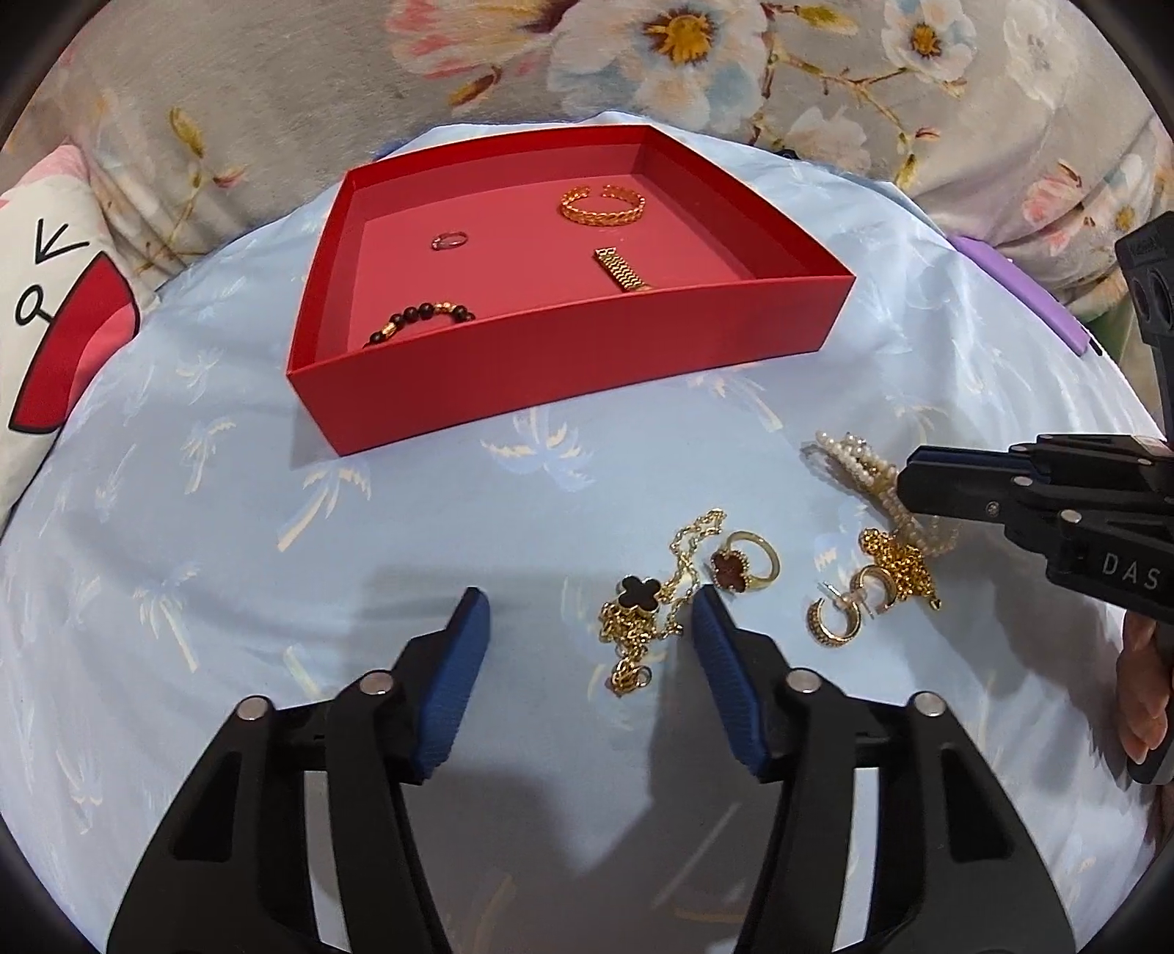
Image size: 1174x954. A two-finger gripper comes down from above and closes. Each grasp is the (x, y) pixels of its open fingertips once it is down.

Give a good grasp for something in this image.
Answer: [[713, 618], [748, 541]]

